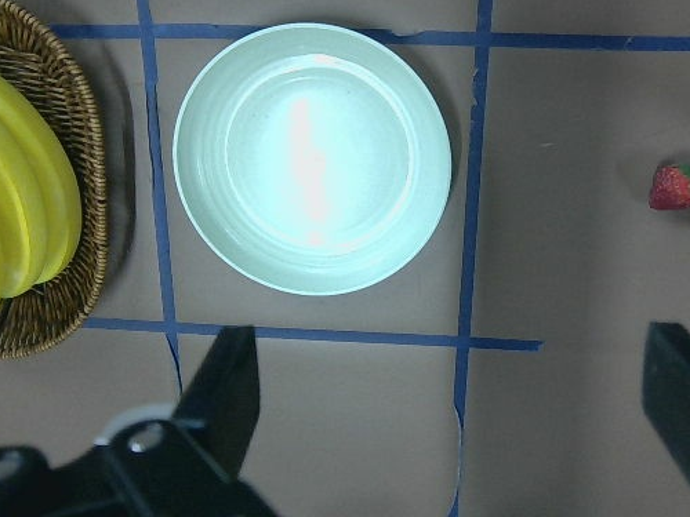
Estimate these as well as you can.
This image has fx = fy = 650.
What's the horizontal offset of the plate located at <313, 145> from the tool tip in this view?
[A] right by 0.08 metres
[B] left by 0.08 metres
[B] left by 0.08 metres
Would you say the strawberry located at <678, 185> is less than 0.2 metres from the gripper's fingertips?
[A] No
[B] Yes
[A] No
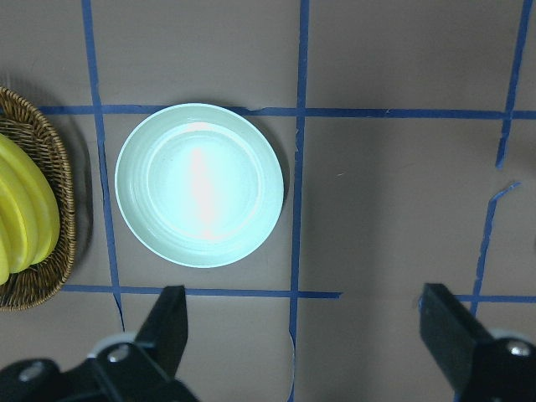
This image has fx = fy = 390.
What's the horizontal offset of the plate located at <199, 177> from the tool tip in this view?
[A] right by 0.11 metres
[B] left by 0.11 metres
[B] left by 0.11 metres
